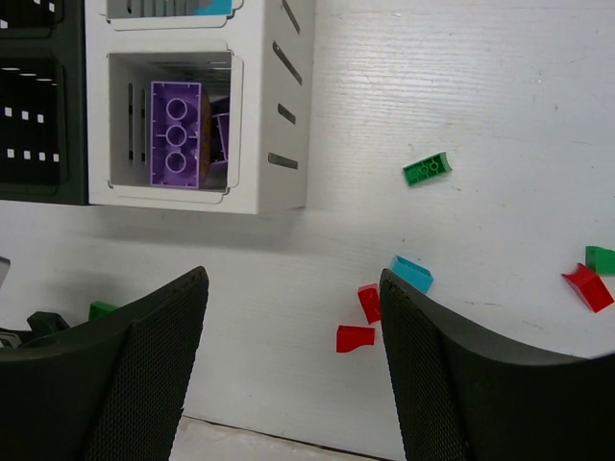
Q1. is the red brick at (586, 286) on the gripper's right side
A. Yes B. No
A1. A. Yes

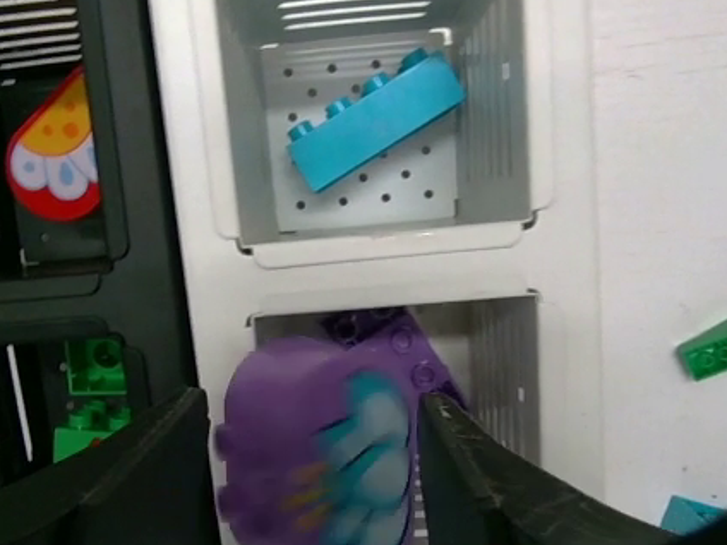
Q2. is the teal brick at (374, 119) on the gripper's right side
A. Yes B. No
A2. A. Yes

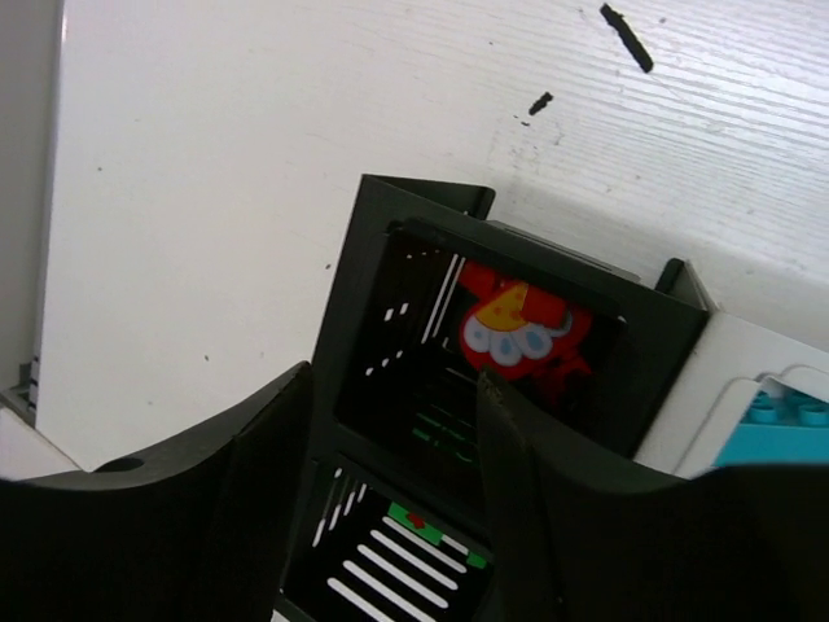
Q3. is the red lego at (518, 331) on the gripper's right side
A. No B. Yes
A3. B. Yes

